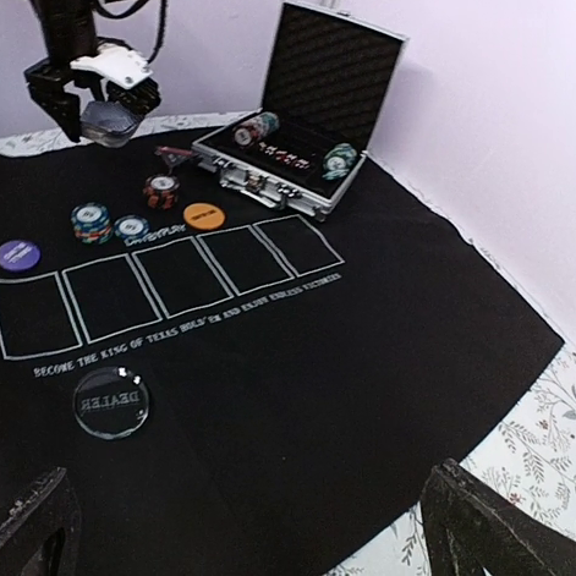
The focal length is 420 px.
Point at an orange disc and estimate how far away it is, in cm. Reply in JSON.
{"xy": [203, 215], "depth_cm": 49.4}
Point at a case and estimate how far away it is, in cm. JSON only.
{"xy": [334, 61], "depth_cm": 57.7}
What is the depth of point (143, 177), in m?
0.530
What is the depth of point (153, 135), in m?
0.613
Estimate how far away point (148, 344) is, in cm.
35.4
